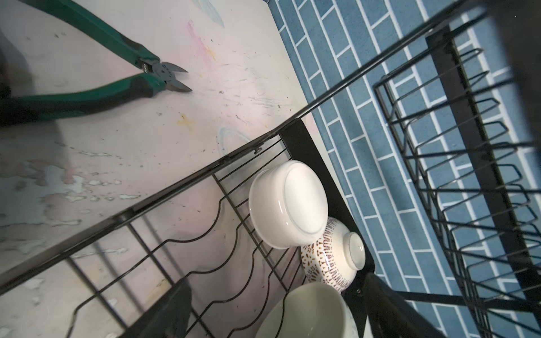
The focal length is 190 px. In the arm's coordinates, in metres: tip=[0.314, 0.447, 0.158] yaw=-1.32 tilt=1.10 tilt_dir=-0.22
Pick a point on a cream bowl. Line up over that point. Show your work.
Cream bowl: at (307, 313)
Spot straight below the gripper: (178, 281)
Offset right in the picture ~ 0.126 m
Offset up in the picture ~ -0.031 m
Picture right, in the arm's axes = (cos(yaw), sin(yaw)) = (cos(-1.32), sin(-1.32)) = (0.248, -0.969)
Picture up, in the arm's axes = (-sin(yaw), cos(yaw)) = (0.969, 0.248)
Move = offset right * picture right + offset up * picture up = 0.126 * (0.248, -0.969) + (-0.031) * (0.969, 0.248) = (0.001, -0.130) m
Target = tip + move = (0.314, 0.447) + (0.001, -0.130) = (0.315, 0.317) m
Length of the move = sqrt(0.001**2 + (-0.130)**2) = 0.130 m
Lined up before the move (within 0.02 m)? 0.130 >= 0.02, so no
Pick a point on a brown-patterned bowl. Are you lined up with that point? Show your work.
Brown-patterned bowl: at (330, 257)
Spot straight below the gripper: (178, 281)
Offset right in the picture ~ 0.174 m
Offset up in the picture ~ 0.025 m
Picture right, in the arm's axes = (cos(yaw), sin(yaw)) = (cos(-1.32), sin(-1.32)) = (0.248, -0.969)
Picture up, in the arm's axes = (-sin(yaw), cos(yaw)) = (0.969, 0.248)
Move = offset right * picture right + offset up * picture up = 0.174 * (0.248, -0.969) + 0.025 * (0.969, 0.248) = (0.067, -0.162) m
Target = tip + move = (0.314, 0.447) + (0.067, -0.162) = (0.381, 0.285) m
Length of the move = sqrt(0.067**2 + (-0.162)**2) = 0.175 m
Lined up (within 0.02 m)? 0.175 >= 0.02, so no
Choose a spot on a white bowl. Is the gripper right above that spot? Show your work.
White bowl: at (288, 205)
Spot straight below the gripper: (178, 281)
Offset right in the picture ~ 0.079 m
Offset up in the picture ~ 0.071 m
Picture right, in the arm's axes = (cos(yaw), sin(yaw)) = (cos(-1.32), sin(-1.32)) = (0.248, -0.969)
Picture up, in the arm's axes = (-sin(yaw), cos(yaw)) = (0.969, 0.248)
Move = offset right * picture right + offset up * picture up = 0.079 * (0.248, -0.969) + 0.071 * (0.969, 0.248) = (0.088, -0.059) m
Target = tip + move = (0.314, 0.447) + (0.088, -0.059) = (0.402, 0.388) m
Length of the move = sqrt(0.088**2 + (-0.059)**2) = 0.106 m
Lined up (within 0.02 m)? 0.106 >= 0.02, so no
